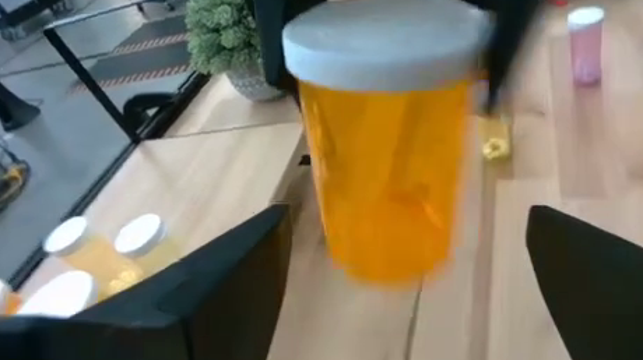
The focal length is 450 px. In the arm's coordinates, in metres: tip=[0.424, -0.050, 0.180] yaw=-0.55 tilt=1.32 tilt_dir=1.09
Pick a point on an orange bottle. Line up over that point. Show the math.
Orange bottle: at (394, 141)
Going straight down, the gripper lands at: (412, 224)
Error right in the image ~ 0.003 m
Error up in the image ~ -0.004 m
Image right, in the arm's axes = (cos(yaw), sin(yaw)) = (cos(-0.55), sin(-0.55)) = (0.853, -0.523)
Image up, in the arm's axes = (-sin(yaw), cos(yaw)) = (0.523, 0.853)
Move = error right * image right + error up * image up = 0.003 * (0.853, -0.523) + (-0.004) * (0.523, 0.853) = (0.000, -0.005) m
Goal = tip + move = (0.424, -0.050) + (0.000, -0.005) = (0.424, -0.055) m
Distance to move = sqrt(0.000**2 + (-0.005)**2) = 0.005 m
Lined up before the move (within 0.02 m)? 0.005 < 0.02, so yes
